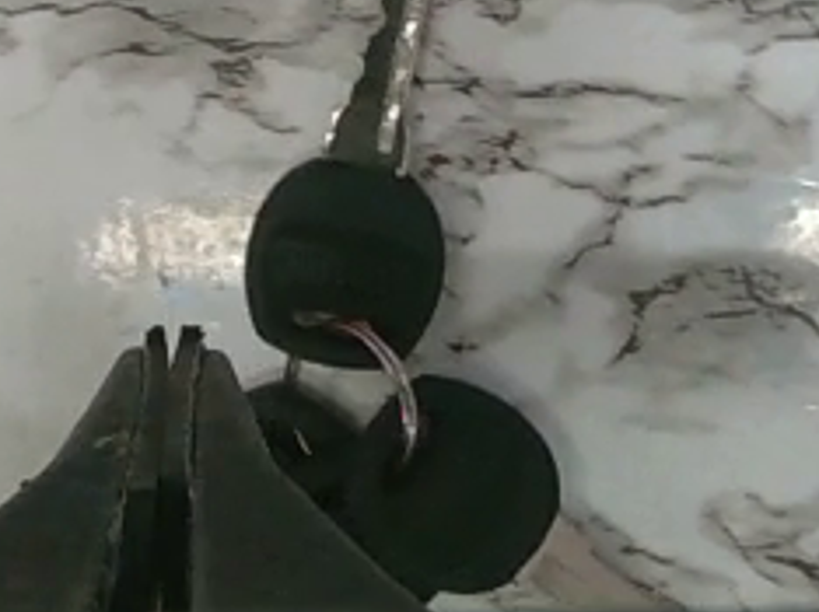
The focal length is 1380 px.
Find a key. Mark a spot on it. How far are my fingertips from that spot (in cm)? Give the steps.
Where the fingertips would meet: at (177, 385), depth ≈ 14.9 cm
Key: at (453, 519), depth ≈ 18.7 cm
Ahead = object depth − fingertip depth = 18.7 − 14.9 = 3.8 cm
Right of the fingertips ≈ 3.6 cm
Down from the fingertips ≈ 2.3 cm
Total distance = √(ahead² + right² + down²) = √(3.8² + 3.6² + 2.3²) = 5.7 cm
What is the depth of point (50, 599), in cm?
8.3
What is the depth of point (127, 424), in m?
0.119
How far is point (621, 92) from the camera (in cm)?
17.6
